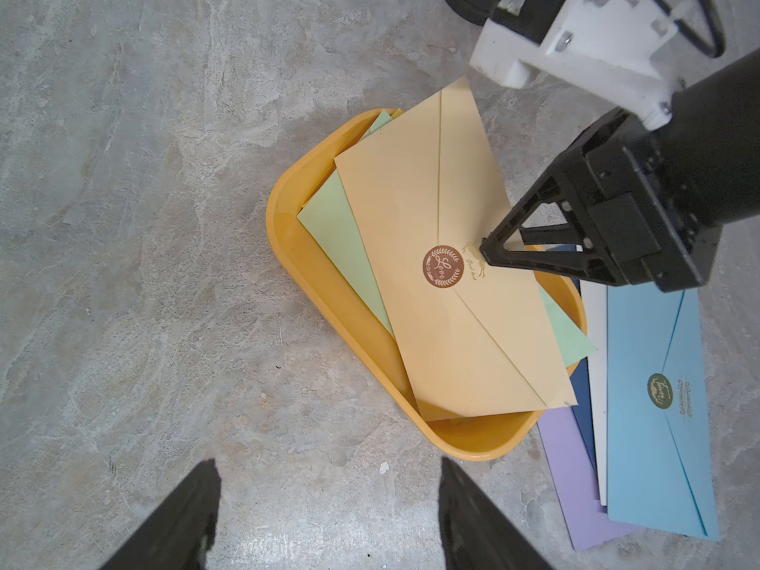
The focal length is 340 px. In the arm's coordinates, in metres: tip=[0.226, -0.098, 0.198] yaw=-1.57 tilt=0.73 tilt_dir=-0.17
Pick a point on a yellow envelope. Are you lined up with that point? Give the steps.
Yellow envelope: at (422, 181)
Where the gripper would land if lowered vertically: (297, 405)
Gap right in the image ≈ 0.092 m
Gap up in the image ≈ 0.160 m
Image right, in the arm's axes = (cos(yaw), sin(yaw)) = (cos(-1.57), sin(-1.57)) = (0.001, -1.000)
Image up, in the arm's axes = (-sin(yaw), cos(yaw)) = (1.000, 0.001)
Move = gap right × image right + gap up × image up = 0.092 × (0.001, -1.000) + 0.160 × (1.000, 0.001) = (0.160, -0.092) m
Goal = tip + move = (0.226, -0.098) + (0.160, -0.092) = (0.386, -0.190) m
Length of the move = √(0.160² + (-0.092)²) = 0.185 m
Lined up (within 0.02 m)? 0.185 ≥ 0.02, so no
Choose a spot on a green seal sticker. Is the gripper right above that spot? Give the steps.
Green seal sticker: at (659, 387)
Where the gripper would land if lowered vertically: (297, 405)
Gap right in the image ≈ 0.345 m
Gap up in the image ≈ 0.010 m
Image right, in the arm's axes = (cos(yaw), sin(yaw)) = (cos(-1.57), sin(-1.57)) = (0.001, -1.000)
Image up, in the arm's axes = (-sin(yaw), cos(yaw)) = (1.000, 0.001)
Move = gap right × image right + gap up × image up = 0.345 × (0.001, -1.000) + 0.010 × (1.000, 0.001) = (0.010, -0.345) m
Goal = tip + move = (0.226, -0.098) + (0.010, -0.345) = (0.236, -0.443) m
Length of the move = √(0.010² + (-0.345)²) = 0.345 m
Lined up (within 0.02 m)? 0.345 ≥ 0.02, so no
